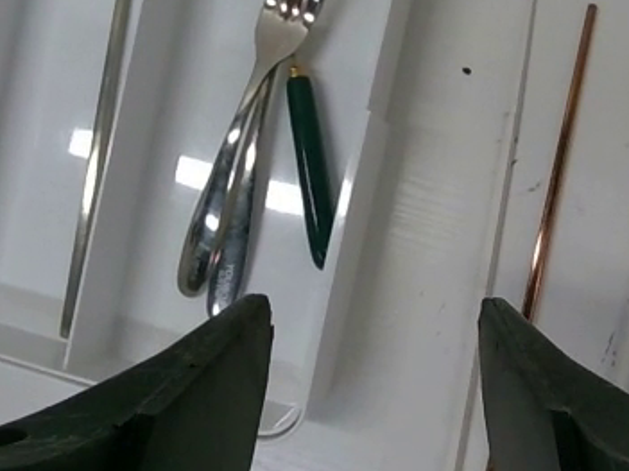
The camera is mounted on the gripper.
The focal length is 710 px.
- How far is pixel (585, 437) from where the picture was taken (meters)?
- 0.072 m
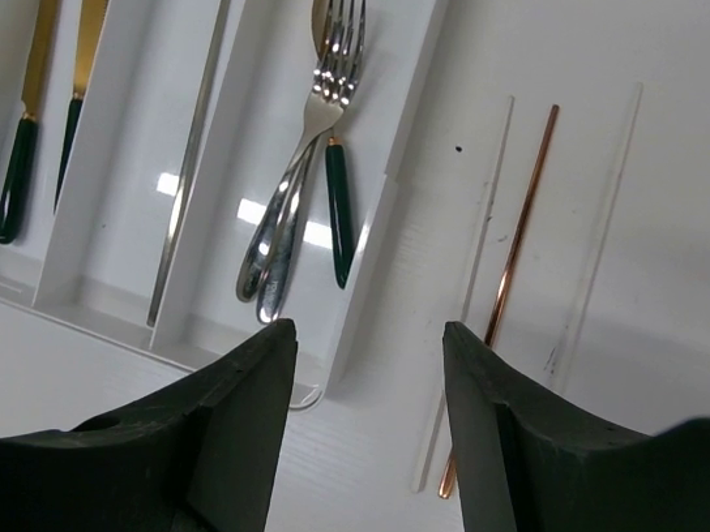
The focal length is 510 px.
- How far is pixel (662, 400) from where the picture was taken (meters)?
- 0.264 m
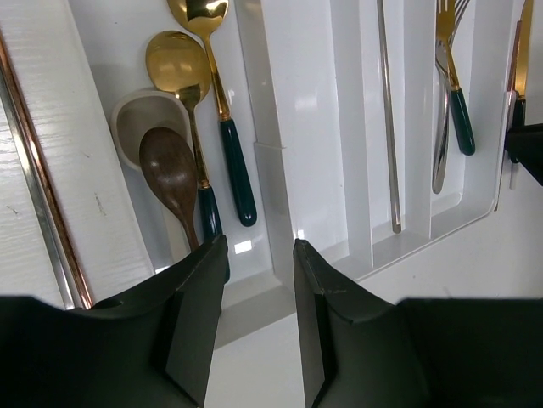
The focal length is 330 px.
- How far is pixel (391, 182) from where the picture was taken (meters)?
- 0.333 m
